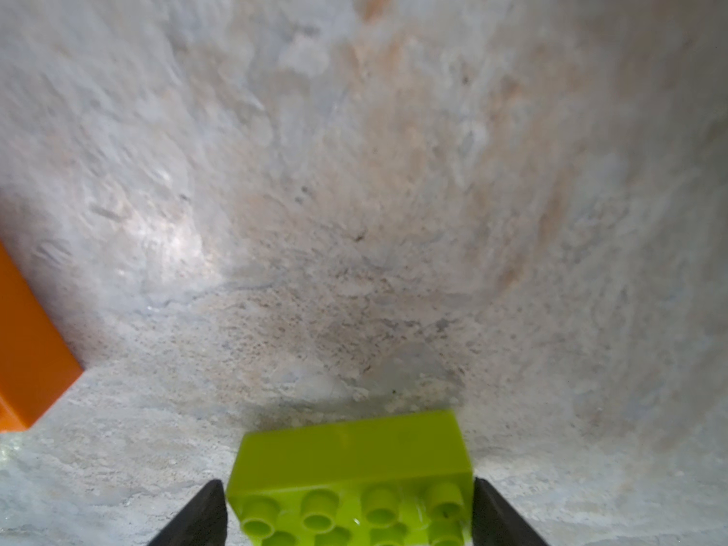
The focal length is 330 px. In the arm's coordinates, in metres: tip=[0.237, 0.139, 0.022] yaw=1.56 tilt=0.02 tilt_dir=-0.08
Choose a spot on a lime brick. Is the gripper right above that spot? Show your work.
Lime brick: at (355, 454)
Spot straight below the gripper: (344, 493)
Error right in the image ≈ 0.003 m
Error up in the image ≈ 0.016 m
Image right, in the arm's axes = (cos(yaw), sin(yaw)) = (cos(1.56), sin(1.56)) = (0.011, 1.000)
Image up, in the arm's axes = (-sin(yaw), cos(yaw)) = (-1.000, 0.011)
Move = error right × image right + error up × image up = 0.003 × (0.011, 1.000) + 0.016 × (-1.000, 0.011) = (-0.016, 0.003) m
Target = tip + move = (0.237, 0.139) + (-0.016, 0.003) = (0.221, 0.142) m
Length of the move = √((-0.016)² + 0.003²) = 0.016 m
Lined up (within 0.02 m)? 0.016 < 0.02, so yes
